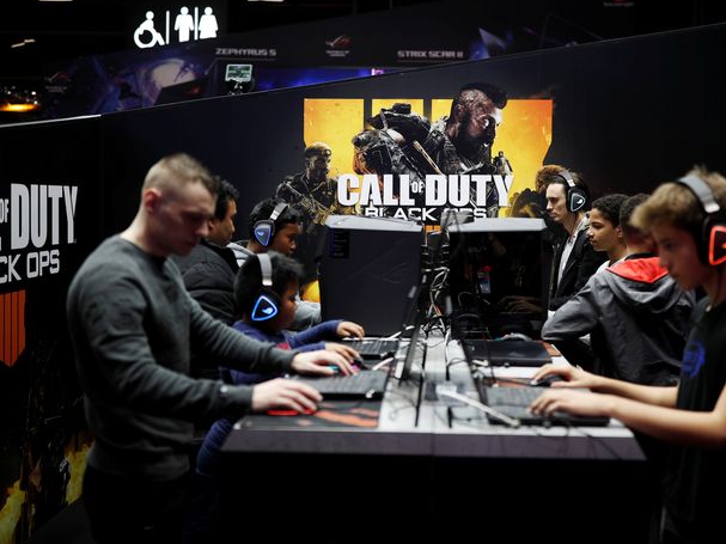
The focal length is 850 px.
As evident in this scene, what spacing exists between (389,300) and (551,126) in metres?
2.92

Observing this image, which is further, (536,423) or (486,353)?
(486,353)

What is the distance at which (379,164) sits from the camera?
5765 mm

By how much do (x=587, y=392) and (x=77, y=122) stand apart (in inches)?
136

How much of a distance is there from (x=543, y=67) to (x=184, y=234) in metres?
4.08

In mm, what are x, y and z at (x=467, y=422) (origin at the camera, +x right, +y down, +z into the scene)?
(238, 344, 1935)

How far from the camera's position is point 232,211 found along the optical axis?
3692 millimetres

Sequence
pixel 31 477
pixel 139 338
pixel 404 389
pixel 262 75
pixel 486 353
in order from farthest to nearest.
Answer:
pixel 262 75
pixel 31 477
pixel 486 353
pixel 404 389
pixel 139 338

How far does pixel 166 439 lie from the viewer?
2.05 m

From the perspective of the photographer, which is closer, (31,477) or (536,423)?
(536,423)

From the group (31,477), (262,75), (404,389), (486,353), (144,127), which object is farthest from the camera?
(262,75)

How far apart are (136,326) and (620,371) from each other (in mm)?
2027

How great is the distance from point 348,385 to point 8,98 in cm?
904

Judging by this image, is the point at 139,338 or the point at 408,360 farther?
the point at 408,360

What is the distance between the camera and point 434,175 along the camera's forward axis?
5.72m

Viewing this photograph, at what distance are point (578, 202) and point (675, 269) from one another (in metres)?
2.83

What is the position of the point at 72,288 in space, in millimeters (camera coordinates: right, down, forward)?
(-659, 38, 1940)

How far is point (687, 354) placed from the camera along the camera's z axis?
1981 mm

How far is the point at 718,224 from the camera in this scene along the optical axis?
1.79m

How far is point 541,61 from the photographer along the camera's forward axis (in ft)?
18.2

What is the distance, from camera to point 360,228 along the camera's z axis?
308 cm

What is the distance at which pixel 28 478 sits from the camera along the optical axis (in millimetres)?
3956

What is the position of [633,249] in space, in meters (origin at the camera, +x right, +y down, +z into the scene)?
(1.06, -0.09, 3.30)
